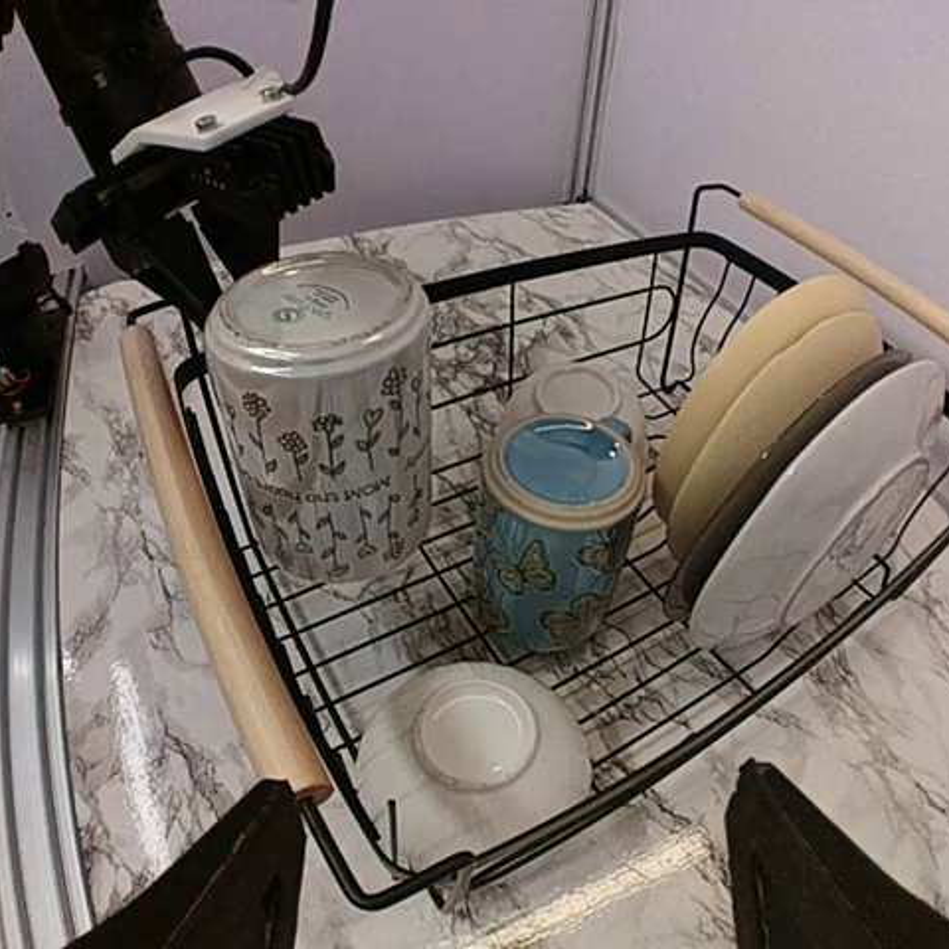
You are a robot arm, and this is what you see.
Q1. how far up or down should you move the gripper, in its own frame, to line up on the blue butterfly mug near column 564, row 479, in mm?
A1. 63 mm down

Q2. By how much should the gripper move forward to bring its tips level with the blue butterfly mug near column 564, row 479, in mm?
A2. 231 mm

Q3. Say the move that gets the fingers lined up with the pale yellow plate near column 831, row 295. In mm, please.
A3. 180 mm right and 22 mm up

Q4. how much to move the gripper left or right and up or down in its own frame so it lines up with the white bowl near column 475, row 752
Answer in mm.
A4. 14 mm left and 144 mm down

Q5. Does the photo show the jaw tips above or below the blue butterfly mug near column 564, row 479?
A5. Below

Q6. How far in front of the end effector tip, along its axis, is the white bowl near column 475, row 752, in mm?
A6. 132 mm

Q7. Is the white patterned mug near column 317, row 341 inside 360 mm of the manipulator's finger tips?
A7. Yes

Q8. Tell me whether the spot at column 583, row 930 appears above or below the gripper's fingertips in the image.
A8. Below

